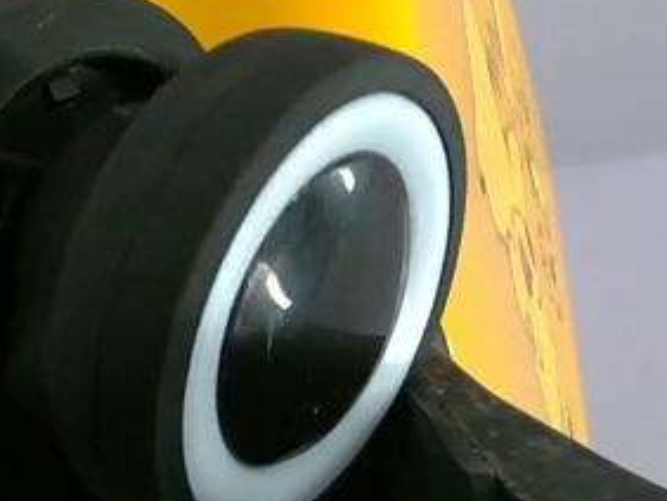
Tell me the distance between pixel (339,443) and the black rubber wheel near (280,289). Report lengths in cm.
2.2 cm
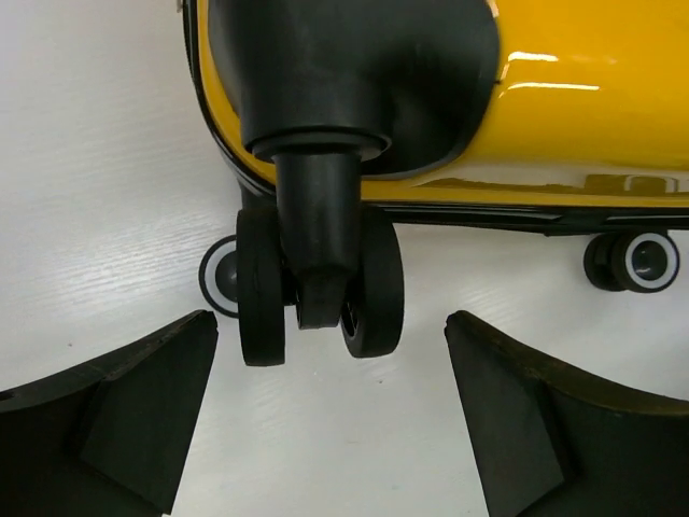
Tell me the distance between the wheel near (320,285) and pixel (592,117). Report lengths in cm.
9.3 cm
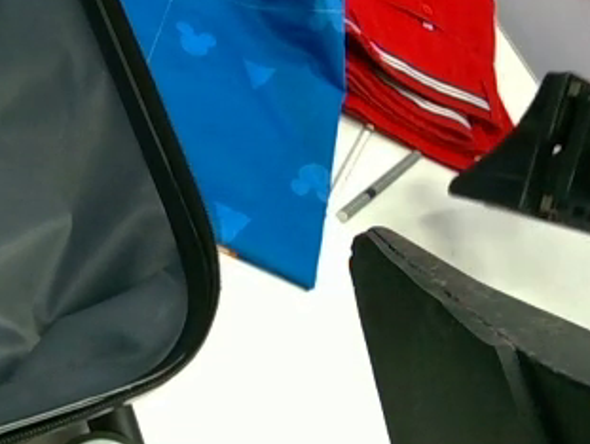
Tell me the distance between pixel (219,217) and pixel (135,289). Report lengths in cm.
14.4 cm
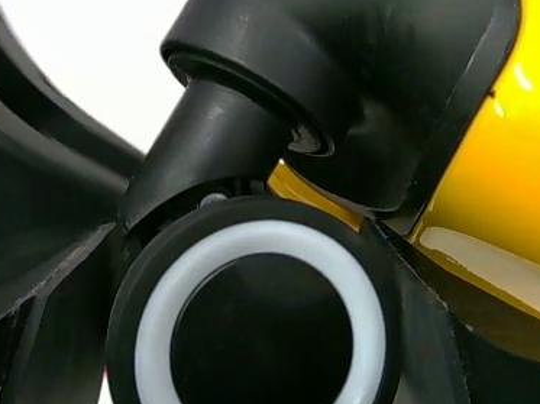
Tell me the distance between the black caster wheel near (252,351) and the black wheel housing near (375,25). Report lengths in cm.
6.6 cm
